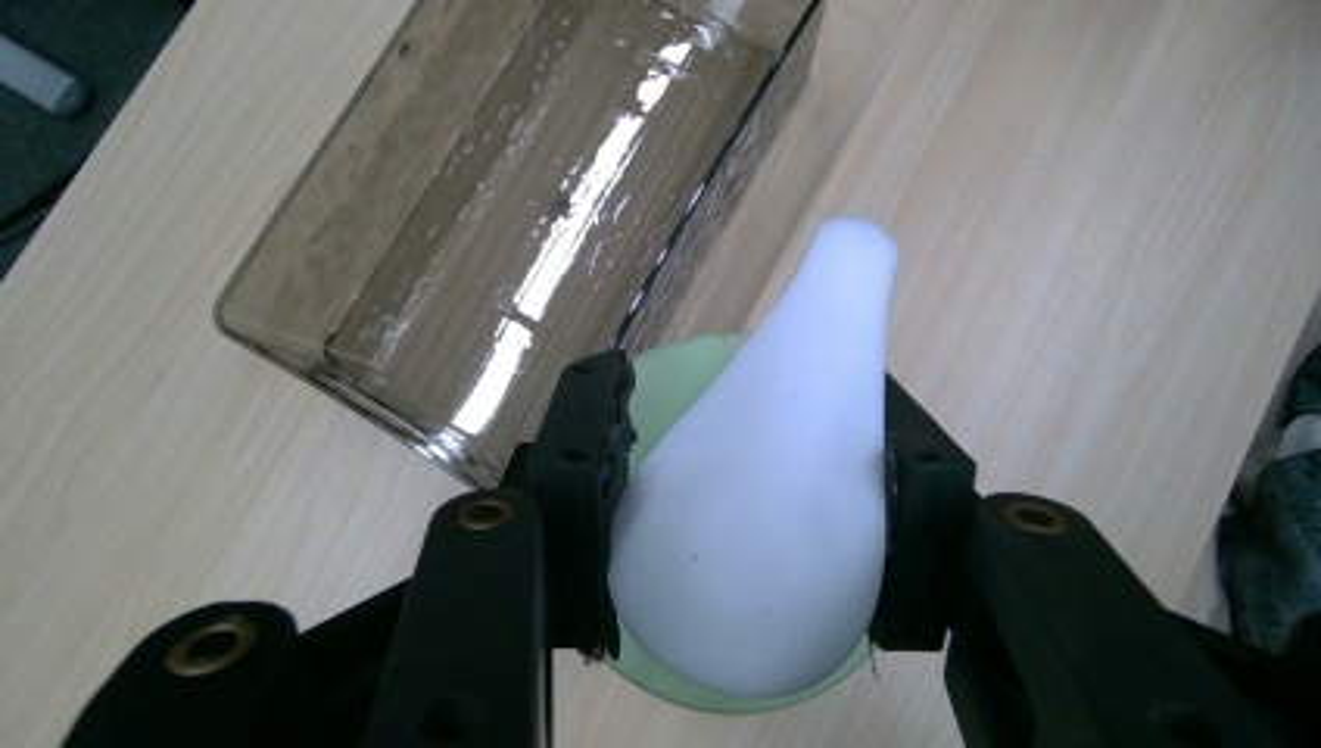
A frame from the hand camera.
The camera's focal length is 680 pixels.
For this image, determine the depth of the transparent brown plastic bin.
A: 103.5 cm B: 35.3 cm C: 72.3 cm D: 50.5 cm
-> B
